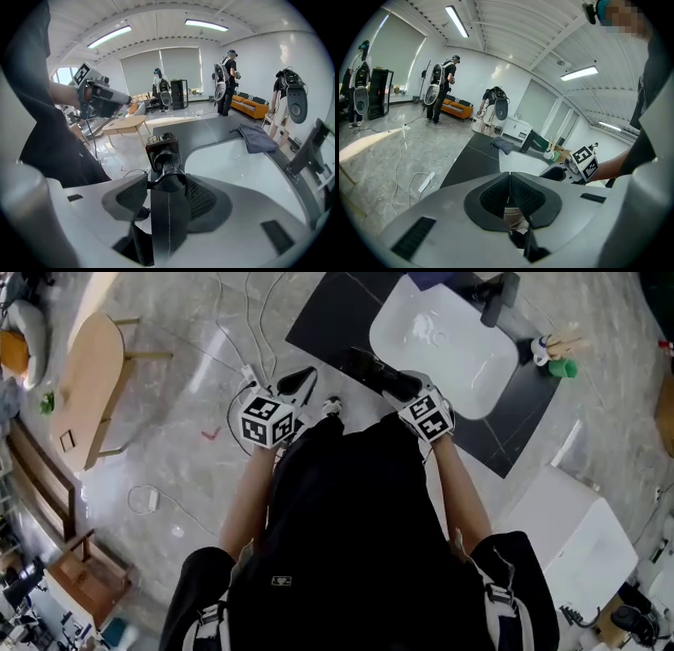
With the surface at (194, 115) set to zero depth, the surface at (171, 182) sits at -86 inches.
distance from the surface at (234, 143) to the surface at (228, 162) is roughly 3 inches
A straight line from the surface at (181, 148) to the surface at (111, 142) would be 73 inches long.
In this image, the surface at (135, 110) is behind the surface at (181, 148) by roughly 93 inches.
